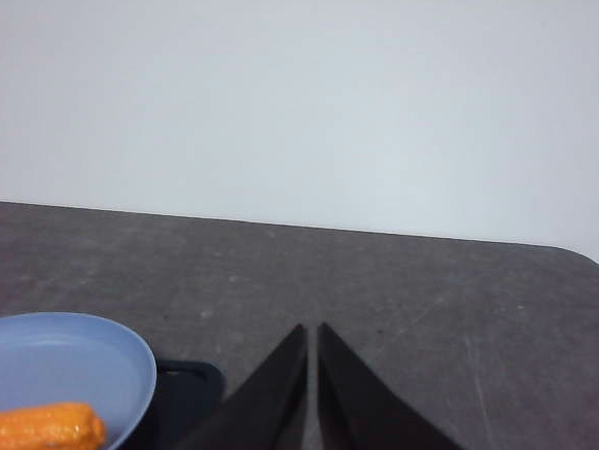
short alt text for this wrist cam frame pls Dark tabletop with items at lower left
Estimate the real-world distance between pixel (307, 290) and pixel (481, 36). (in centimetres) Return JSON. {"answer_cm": 44.3}
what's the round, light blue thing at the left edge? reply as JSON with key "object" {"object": "plate"}
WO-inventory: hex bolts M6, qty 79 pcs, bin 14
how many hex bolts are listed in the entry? 79 pcs
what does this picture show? A dark grey table against a plain pale wall, with a blue plate holding an orange item at the lower left, a black object beside it, and blurry dark gripper fingers at the bottom.
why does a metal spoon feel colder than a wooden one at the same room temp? Metal conducts heat away from your hand faster than wood does.
